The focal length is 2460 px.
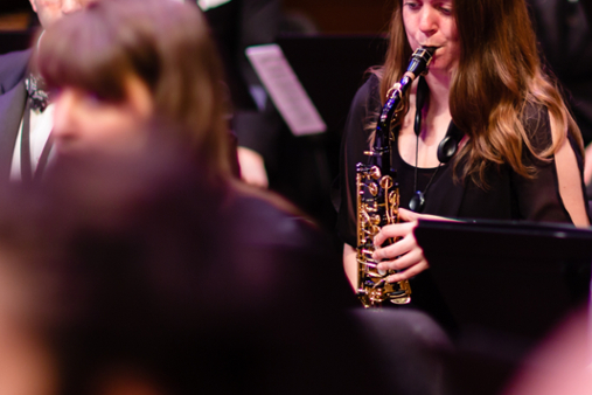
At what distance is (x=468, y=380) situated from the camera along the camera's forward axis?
2.91 metres

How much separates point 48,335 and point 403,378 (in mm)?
1371

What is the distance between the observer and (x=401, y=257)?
5063 millimetres

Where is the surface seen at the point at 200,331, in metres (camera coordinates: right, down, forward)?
(-0.09, 0.13, 2.40)

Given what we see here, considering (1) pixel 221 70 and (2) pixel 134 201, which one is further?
(1) pixel 221 70

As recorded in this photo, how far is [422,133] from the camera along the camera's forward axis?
5609 mm

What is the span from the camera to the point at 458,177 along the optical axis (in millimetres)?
5301

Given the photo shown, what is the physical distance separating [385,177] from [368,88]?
412 mm

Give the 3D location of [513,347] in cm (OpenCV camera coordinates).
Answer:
(26, 18, 294)

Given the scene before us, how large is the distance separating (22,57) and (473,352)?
2.99 metres

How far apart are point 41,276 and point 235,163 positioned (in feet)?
5.38

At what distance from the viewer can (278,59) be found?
722 centimetres

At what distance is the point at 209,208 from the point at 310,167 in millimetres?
6460

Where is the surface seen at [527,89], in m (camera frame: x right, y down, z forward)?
(0.51, -0.24, 5.43)

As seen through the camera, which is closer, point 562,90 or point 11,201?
point 11,201

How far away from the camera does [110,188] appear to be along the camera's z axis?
2387mm

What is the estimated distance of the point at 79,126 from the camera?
320 cm

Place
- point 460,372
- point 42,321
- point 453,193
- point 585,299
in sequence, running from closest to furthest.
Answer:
point 42,321 < point 460,372 < point 585,299 < point 453,193

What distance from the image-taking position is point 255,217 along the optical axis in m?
3.29

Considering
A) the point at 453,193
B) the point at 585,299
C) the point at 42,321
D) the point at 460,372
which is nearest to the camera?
the point at 42,321

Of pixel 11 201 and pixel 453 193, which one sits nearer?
pixel 11 201

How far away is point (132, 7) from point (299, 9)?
30.6ft

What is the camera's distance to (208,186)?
271cm
